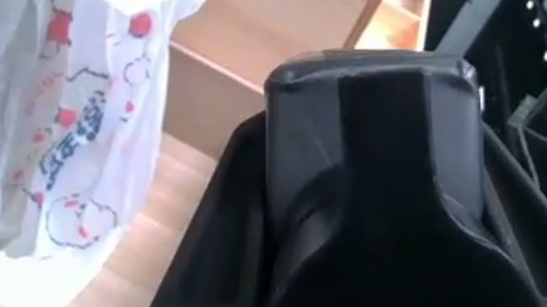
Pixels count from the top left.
<question>Looking at this photo, what's the depth of the shopping bag near 45,149? Roughly is fine.</question>
<answer>Around 20 inches.</answer>
<question>How far off is the point at 79,115 from whoever took this picture? Roughly is fine.</question>
<answer>I'd estimate 20 inches.</answer>
<question>What's farther from the viewpoint: the point at 138,75 or the point at 143,278?</question>
<answer>The farther one is the point at 143,278.</answer>
<question>Checking: how far is the point at 128,94 from my camera right now? Roughly is fine.</question>
<answer>Somewhere near 19 inches.</answer>
<question>10 inches: is the point at 67,190 farther than that from the camera?</question>
<answer>yes</answer>
